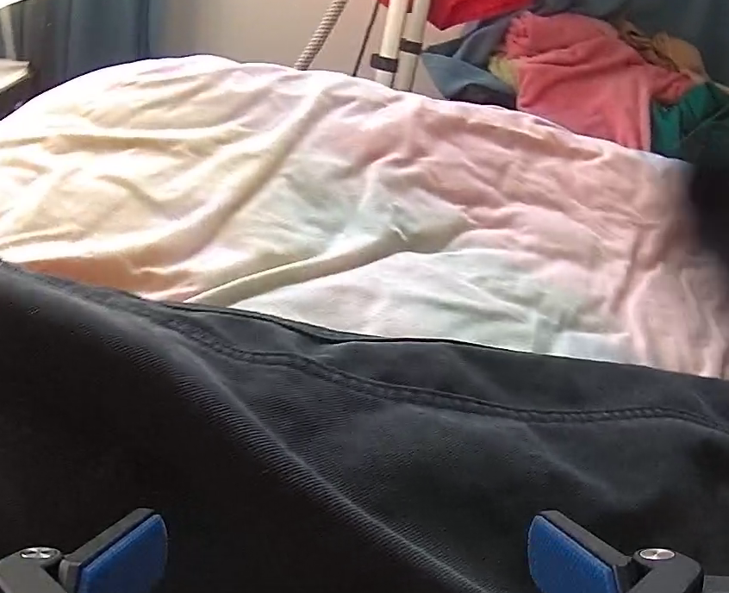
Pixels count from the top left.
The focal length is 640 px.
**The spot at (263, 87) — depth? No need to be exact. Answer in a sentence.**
As far as I can tell, the spot at (263, 87) is 21 in from the camera.

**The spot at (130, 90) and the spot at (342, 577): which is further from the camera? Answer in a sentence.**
Comparing the spot at (342, 577) and the spot at (130, 90), the more distant object is the spot at (130, 90).

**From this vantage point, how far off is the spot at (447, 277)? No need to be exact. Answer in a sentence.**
Measured from the camera, the spot at (447, 277) is 16 in away.

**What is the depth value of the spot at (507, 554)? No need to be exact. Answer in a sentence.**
The z-distance from the camera to the spot at (507, 554) is 9 in.

